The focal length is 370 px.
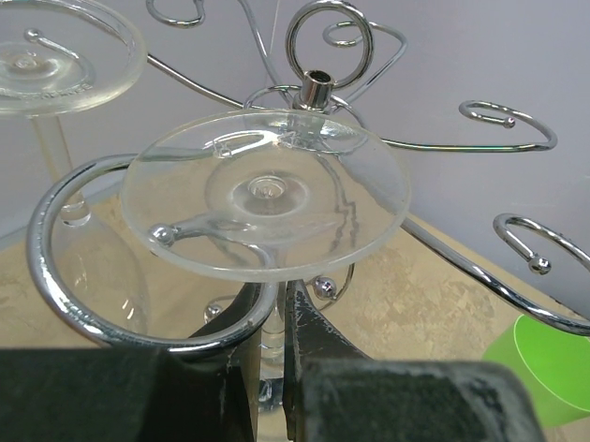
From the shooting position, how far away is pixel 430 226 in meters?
0.661

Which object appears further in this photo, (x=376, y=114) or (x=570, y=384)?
(x=376, y=114)

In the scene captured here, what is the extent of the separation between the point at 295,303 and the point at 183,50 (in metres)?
0.540

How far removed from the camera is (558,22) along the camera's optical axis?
0.437m

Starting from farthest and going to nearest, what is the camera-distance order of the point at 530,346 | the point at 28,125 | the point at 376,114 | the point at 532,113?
the point at 376,114 → the point at 532,113 → the point at 28,125 → the point at 530,346

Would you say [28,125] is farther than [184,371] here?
Yes

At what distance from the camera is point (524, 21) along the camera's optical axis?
1.495 feet

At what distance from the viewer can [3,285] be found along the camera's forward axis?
0.409m

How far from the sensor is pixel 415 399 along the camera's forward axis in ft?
0.099

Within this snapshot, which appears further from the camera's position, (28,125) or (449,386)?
(28,125)

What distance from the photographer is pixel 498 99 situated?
0.515 m

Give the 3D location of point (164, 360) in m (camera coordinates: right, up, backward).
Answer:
(-0.012, -0.013, -0.033)

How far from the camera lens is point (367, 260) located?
1.803 feet

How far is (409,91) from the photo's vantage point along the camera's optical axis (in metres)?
0.586

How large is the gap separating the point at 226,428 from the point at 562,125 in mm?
589

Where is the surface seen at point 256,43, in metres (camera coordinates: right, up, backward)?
(-0.071, 0.326, -0.667)

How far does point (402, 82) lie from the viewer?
587mm

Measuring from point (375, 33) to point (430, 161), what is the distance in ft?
0.746

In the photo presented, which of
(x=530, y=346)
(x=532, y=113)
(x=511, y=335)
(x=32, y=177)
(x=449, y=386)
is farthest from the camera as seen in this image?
(x=532, y=113)

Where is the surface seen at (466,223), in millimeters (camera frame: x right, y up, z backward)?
(302, -4, -634)

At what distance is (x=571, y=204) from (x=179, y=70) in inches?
24.27

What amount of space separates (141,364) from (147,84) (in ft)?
1.864

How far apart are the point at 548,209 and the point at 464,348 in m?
0.256
